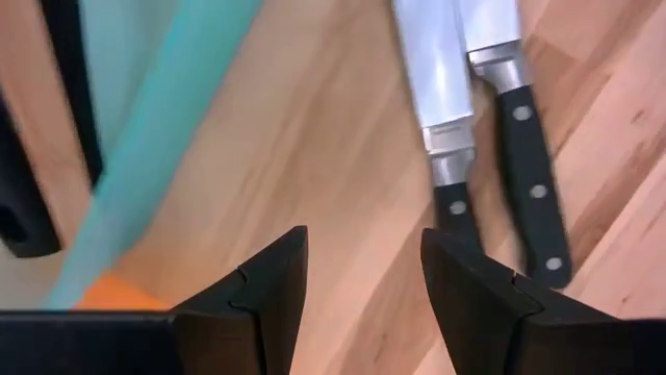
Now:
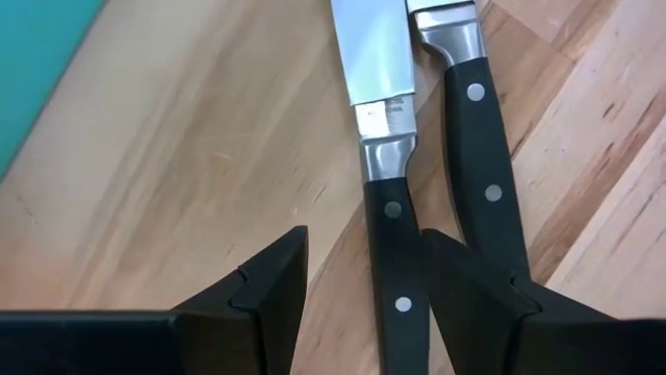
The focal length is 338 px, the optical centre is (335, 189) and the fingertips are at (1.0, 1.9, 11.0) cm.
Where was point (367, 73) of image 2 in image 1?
[433, 102]
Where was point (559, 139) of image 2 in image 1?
[593, 142]
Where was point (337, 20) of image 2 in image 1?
[409, 63]
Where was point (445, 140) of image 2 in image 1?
[498, 150]
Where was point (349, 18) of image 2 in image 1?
[418, 61]
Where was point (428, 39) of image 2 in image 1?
[480, 72]
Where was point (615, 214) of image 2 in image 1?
[647, 201]
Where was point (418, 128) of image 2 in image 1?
[476, 142]
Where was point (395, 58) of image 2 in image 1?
[455, 90]
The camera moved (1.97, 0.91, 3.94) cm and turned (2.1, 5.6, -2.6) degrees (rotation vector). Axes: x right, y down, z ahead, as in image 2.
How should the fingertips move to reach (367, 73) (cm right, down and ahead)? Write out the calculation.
Same point in image 1: (433, 102)
Lens distortion: small
Without the rotation = (433, 102) rotated by (-2.1, -5.6, 2.6) degrees = (401, 121)
Parallax in y = 121 - 73 = 48 px
Pixels from centre = 121 - 189 = -68 px
Depth = (focal length × move down - pixels from centre × move ahead) / parallax = (338 × 0.91 - (-68) × 3.94) / 48 = (307.58 - (-267.92)) / 48 = 575.5 / 48 = 12.0 cm
Right of the camera = (x - centre x) × depth / focal length = (367 - 335) × 12.0 / 338 = 1.1 cm
Down from the camera = (y - centre y) × depth / focal length = (73 - 189) × 12.0 / 338 = -4.1 cm
Offset = (right, down, depth) - fingertips = (1.1, -4.1, 12.0) - (1.0, 1.9, 11.0) = (0.1, -6.0, 1.0) cm
Between the fingers? no
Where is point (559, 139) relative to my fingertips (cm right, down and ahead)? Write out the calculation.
Same point in image 1: (593, 142)
Lens distortion: small
Without the rotation = (593, 142) rotated by (-2.1, -5.6, 2.6) degrees = (545, 167)
Parallax in y = 167 - 139 = 28 px
Pixels from centre = 167 - 189 = -22 px
Depth = (focal length × move down - pixels from centre × move ahead) / parallax = (338 × 0.91 - (-22) × 3.94) / 28 = (307.58 - (-86.68)) / 28 = 394.26 / 28 = 14.1 cm
Right of the camera ≈ 9.5 cm
Down from the camera ≈ -2.1 cm
Offset = (right, down, depth) - fingertips = (9.5, -2.1, 14.1) - (1.0, 1.9, 11.0) = (8.5, -4.0, 3.1) cm
Between the fingers? no
